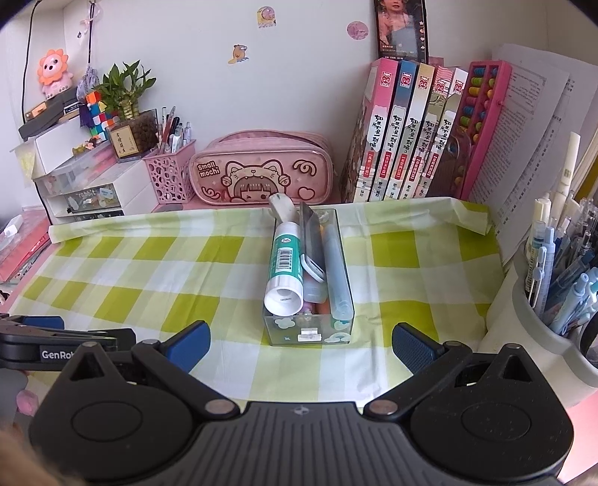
**Question:** How far away does point <357, 237> sit from the point where this was shot, in inches?
**Answer:** 13.8

**Question:** Please tell me the depth of point <360, 240> as seen from the camera. Use inches.
**Answer:** 13.7

**Question:** Which sits in front relative to the camera, point <524, 272> or point <141, 85>?
**Answer:** point <524, 272>

**Question:** am i right that point <328, 346> is further from camera than point <286, 42>
Return a boolean.
**Answer:** false

